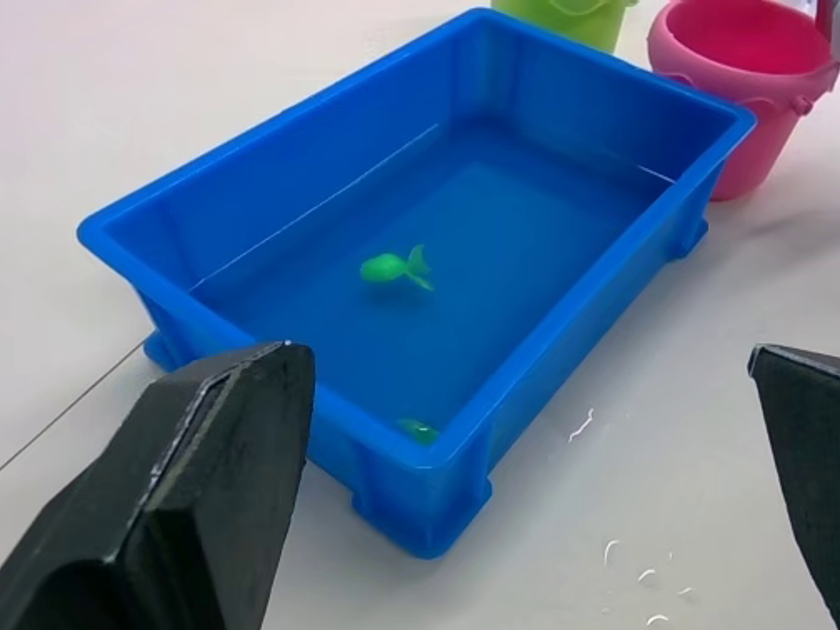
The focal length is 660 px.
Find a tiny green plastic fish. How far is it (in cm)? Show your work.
Position in the image: (385, 267)
Endpoints: (371, 281), (427, 267)
Size in the image = √((427 − 371)² + (281 − 267)²) = 58 px
Real size ≈ 2.8 cm
Distance = focal length × real size ÷ size in the image = 660 × 2.8 ÷ 58 = 31.9 cm
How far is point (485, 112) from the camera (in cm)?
38.4
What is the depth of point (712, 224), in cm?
36.8
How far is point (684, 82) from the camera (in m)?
0.329
